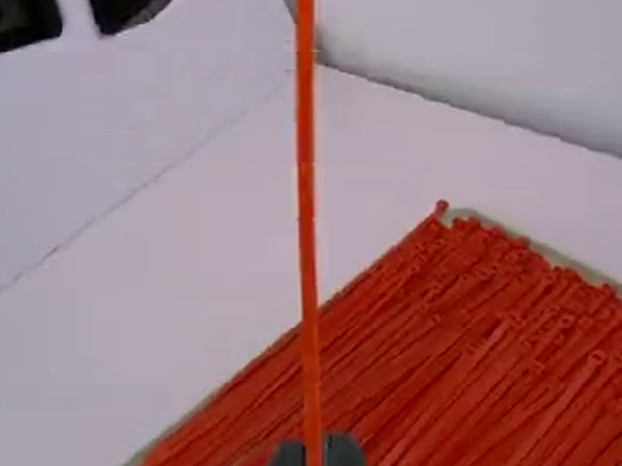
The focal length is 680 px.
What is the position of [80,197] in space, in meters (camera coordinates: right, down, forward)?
(-0.285, -0.044, 0.837)

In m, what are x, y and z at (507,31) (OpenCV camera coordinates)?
(0.179, -0.184, 0.615)

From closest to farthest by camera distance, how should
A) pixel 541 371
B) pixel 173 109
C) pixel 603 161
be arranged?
pixel 541 371, pixel 603 161, pixel 173 109

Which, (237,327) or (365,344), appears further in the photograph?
(237,327)

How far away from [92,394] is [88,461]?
75mm

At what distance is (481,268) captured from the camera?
0.523m

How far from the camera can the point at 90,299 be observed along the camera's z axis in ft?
2.389

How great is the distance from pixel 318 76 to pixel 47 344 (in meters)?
0.482

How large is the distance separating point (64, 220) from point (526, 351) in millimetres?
599

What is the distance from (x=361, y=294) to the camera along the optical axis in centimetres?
55.2

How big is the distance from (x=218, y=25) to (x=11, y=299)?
420 millimetres

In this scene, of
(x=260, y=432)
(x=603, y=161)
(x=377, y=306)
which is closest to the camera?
(x=260, y=432)

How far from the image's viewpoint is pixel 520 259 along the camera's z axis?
512 millimetres

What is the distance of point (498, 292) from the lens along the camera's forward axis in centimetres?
50.1

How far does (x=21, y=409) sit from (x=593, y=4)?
0.610 m

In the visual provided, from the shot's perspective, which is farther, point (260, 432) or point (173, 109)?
point (173, 109)

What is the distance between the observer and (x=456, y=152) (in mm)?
664

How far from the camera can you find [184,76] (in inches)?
33.69

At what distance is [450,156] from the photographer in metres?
0.663

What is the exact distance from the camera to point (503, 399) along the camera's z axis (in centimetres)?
43.0

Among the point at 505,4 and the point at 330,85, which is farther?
the point at 330,85

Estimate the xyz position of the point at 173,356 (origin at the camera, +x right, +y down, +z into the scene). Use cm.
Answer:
(-12.2, 11.0, 60.5)

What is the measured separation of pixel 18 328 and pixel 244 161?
0.317m
